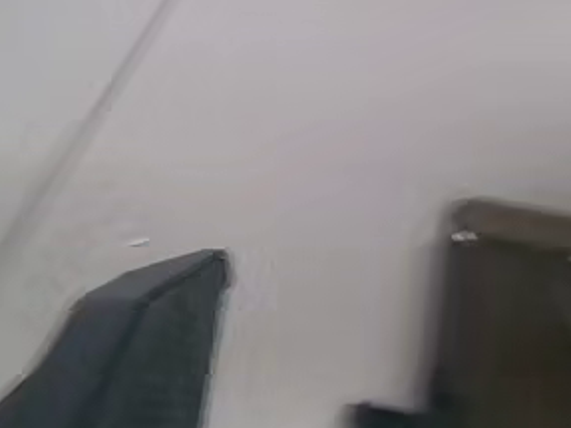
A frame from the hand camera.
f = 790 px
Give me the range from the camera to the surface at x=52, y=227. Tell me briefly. Approximately 27.2 cm.
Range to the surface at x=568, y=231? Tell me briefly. About 26.3 cm.
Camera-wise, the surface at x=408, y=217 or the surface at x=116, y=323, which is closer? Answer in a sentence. The surface at x=116, y=323 is closer to the camera.
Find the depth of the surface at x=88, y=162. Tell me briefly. Roughly 29.6 cm from the viewpoint.
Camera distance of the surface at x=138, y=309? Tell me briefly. 7.9 cm.
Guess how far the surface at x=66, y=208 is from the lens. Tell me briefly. Estimated at 27.9 cm.
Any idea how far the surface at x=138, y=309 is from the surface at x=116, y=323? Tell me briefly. Just about 0.3 cm.
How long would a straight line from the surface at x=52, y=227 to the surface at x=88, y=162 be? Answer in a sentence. It comes to 3.4 cm.
